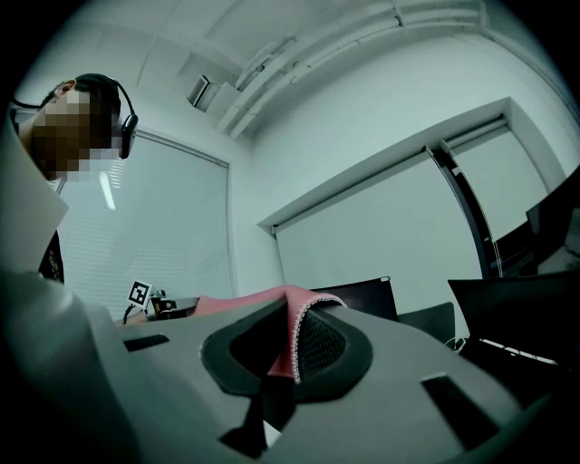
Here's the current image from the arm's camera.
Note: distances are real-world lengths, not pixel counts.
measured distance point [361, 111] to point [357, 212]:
0.70 m
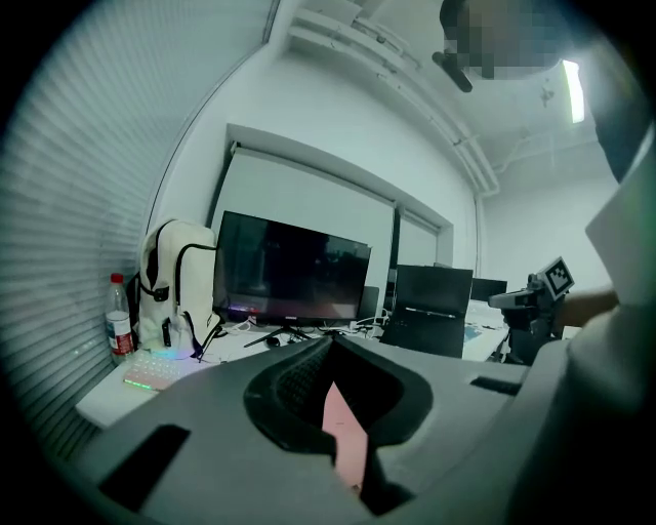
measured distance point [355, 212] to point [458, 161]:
2.27 m
